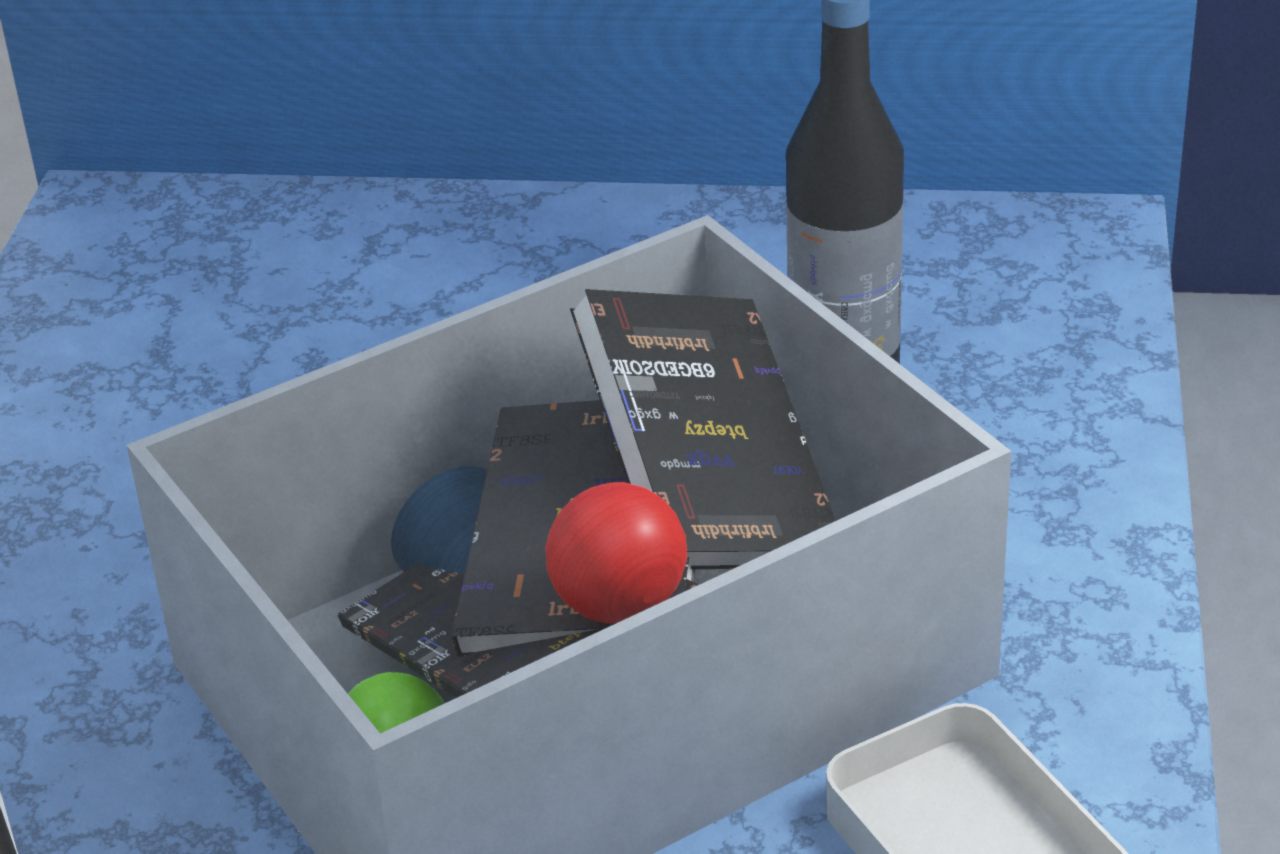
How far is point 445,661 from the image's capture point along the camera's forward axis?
55.48 inches

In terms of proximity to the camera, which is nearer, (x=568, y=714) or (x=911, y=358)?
(x=568, y=714)

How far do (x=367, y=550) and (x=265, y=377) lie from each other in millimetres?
249

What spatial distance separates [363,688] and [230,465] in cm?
16.2

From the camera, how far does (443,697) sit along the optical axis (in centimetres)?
150.1

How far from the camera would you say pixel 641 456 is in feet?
4.661

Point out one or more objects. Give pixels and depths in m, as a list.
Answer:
- bottle (847,187): 1.592 m

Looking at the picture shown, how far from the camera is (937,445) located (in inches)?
56.86

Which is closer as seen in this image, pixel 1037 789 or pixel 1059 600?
pixel 1037 789

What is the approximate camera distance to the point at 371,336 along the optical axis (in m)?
1.805

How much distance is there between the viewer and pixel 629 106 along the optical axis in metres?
1.911

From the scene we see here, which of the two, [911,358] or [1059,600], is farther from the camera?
[911,358]

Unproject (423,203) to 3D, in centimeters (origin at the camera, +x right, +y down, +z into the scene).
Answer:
(-16.7, -17.2, 194.3)

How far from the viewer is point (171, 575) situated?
4.790 ft

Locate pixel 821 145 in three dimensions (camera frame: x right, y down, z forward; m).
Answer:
(0.114, -0.178, 1.590)

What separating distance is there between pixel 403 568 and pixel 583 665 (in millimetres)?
290

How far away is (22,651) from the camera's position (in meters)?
1.556

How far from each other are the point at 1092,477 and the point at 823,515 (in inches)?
10.16
